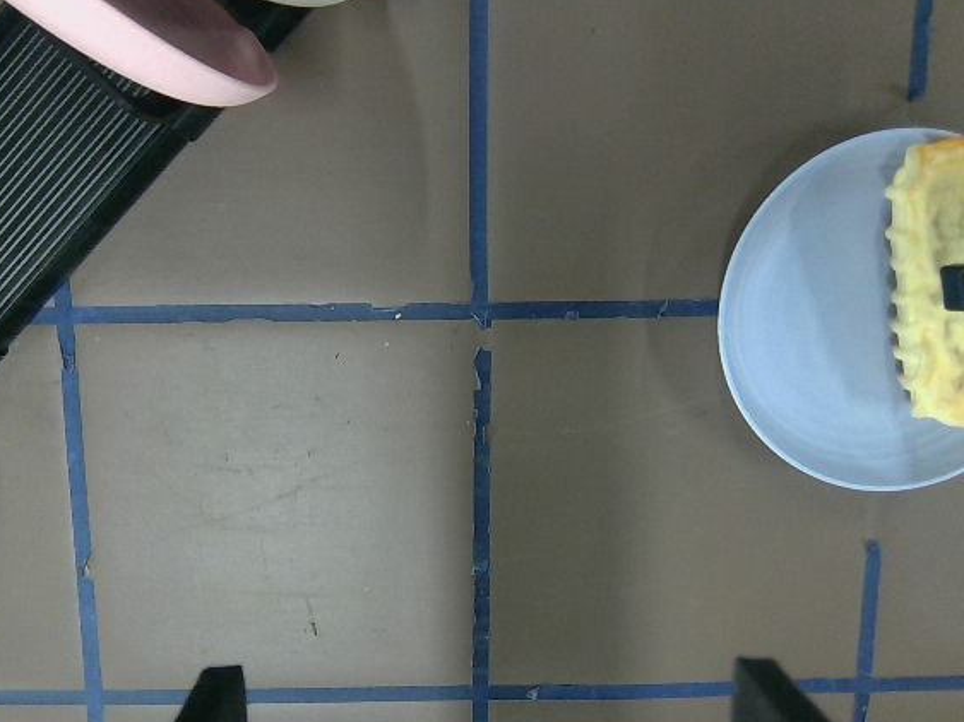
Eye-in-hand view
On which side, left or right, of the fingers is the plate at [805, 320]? right
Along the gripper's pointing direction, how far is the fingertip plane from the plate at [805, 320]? 31.2 centimeters
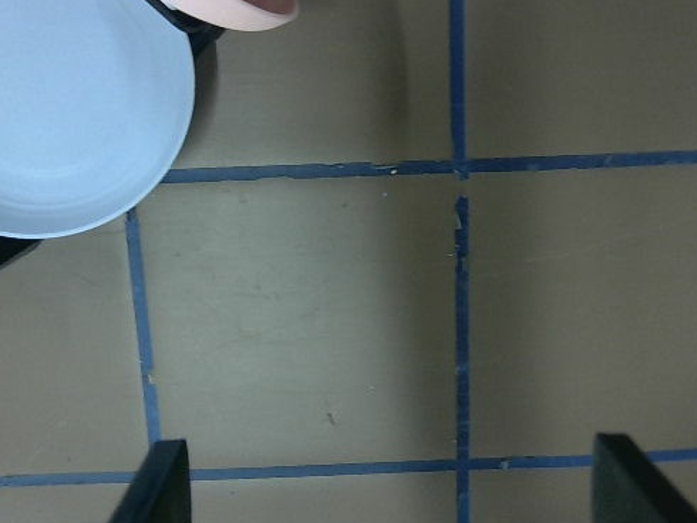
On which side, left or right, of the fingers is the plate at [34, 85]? left
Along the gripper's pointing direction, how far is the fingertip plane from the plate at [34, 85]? 29.1 centimeters
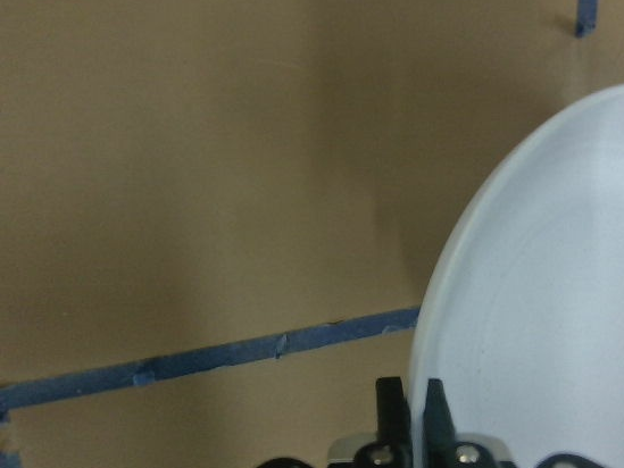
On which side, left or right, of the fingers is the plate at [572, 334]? right
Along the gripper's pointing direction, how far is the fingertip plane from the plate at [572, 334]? 3.5 centimeters
